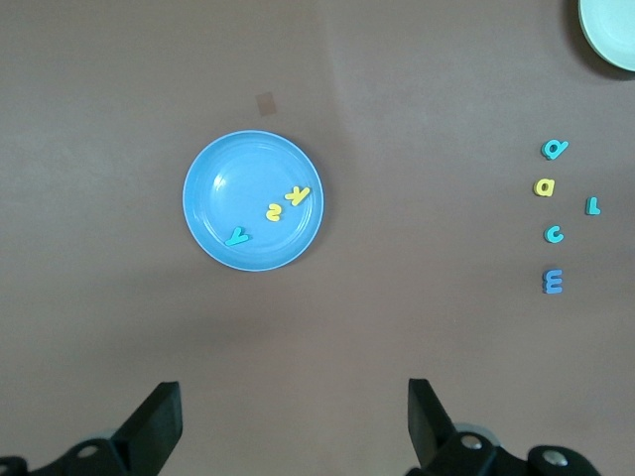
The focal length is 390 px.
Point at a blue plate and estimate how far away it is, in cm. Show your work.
Position in the image: (252, 190)
Edges: (253, 131), (253, 271)
Size in the image = 271 - 131 = 140 px
Real size ≈ 19.8 cm
Distance from the camera = focal length · real size / size in the image = 390 · 19.8 / 140 = 55.2 cm
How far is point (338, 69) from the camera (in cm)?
53.4
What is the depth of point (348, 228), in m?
0.571
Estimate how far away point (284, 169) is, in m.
0.550
